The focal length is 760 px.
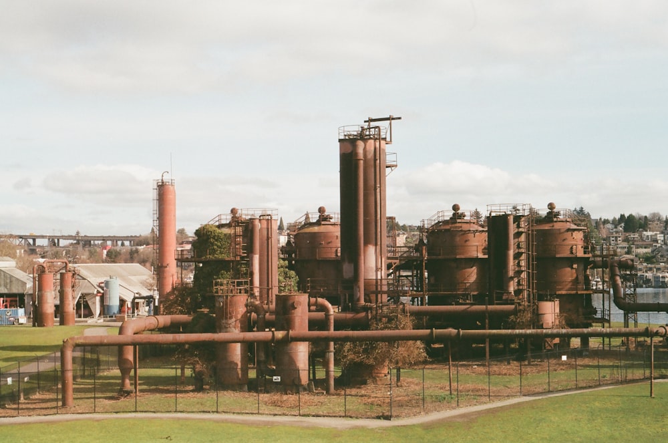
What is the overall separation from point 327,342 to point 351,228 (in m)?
13.5

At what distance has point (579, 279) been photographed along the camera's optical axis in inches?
2884

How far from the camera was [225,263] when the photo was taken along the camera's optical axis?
63844 mm

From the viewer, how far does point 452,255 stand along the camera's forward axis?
7219cm

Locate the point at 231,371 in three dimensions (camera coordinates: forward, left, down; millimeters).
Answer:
(50500, 6850, 10040)

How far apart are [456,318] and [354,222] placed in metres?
13.9

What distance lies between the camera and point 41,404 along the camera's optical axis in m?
45.1

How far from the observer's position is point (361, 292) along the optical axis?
60000mm

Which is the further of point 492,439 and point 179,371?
point 179,371

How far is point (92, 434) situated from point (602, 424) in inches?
1019

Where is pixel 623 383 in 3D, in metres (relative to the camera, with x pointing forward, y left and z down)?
(49.47, -18.95, 10.62)

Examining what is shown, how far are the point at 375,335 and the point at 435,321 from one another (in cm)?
1959

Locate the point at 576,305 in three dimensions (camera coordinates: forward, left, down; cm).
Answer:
(7300, -2345, 813)

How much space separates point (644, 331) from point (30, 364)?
42.9 meters

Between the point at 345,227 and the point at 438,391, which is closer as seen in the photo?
the point at 438,391

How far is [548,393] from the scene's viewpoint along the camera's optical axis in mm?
47469

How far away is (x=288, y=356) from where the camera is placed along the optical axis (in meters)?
49.7

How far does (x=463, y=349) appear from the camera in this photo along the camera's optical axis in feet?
219

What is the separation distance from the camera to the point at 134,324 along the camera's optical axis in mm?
50750

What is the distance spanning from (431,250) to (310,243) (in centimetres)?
1186

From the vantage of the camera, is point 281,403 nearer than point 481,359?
Yes

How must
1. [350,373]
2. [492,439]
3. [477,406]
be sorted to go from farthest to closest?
[350,373], [477,406], [492,439]

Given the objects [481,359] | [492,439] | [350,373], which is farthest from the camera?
[481,359]
